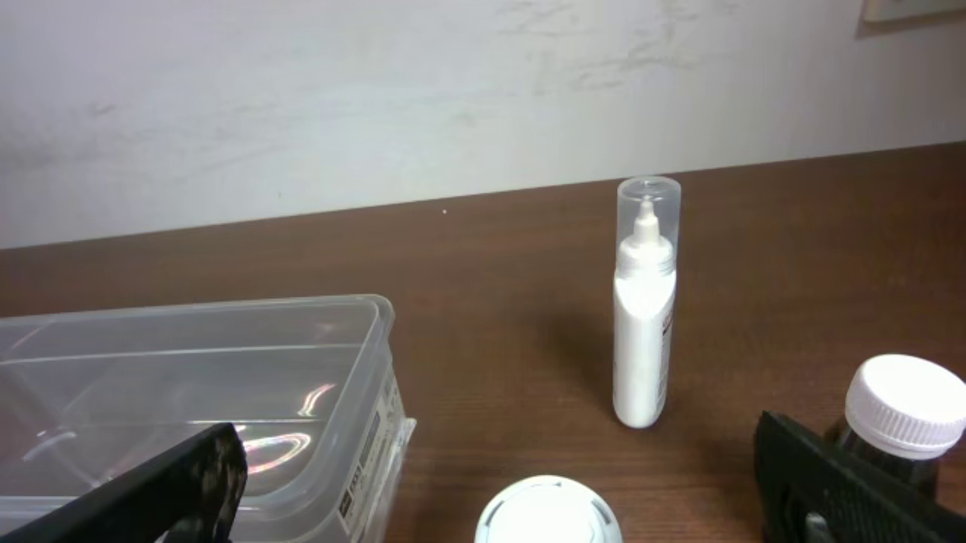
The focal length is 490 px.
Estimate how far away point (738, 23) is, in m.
0.506
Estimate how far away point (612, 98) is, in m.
0.557
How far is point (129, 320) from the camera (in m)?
0.306
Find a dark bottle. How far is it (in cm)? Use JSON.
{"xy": [900, 424], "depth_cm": 15.4}
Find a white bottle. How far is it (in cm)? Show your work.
Pixel: (645, 278)
Opposite edges: (614, 313), (671, 314)
Size in pixels = √((671 - 614)² + (314 - 313)²) = 57 px
True size ≈ 2.9 cm
Depth = focal length × true size / size in pixels = 490 × 2.9 / 57 = 24.9 cm
